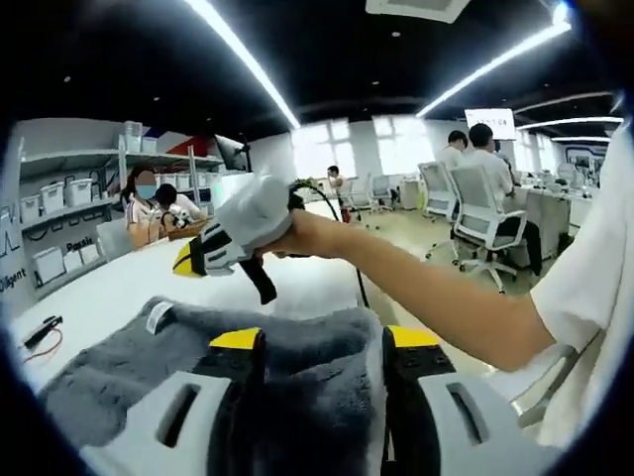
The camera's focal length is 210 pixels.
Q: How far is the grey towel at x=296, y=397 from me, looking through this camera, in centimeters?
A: 10 centimeters.
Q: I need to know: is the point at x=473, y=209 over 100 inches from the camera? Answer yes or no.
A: No.
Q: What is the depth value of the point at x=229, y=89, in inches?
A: 95 inches.
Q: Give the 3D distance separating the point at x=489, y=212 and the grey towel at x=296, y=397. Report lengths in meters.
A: 1.58 meters.
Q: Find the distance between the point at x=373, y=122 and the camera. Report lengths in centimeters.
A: 429 centimeters.
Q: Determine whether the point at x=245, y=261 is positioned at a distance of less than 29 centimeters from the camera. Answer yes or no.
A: Yes.
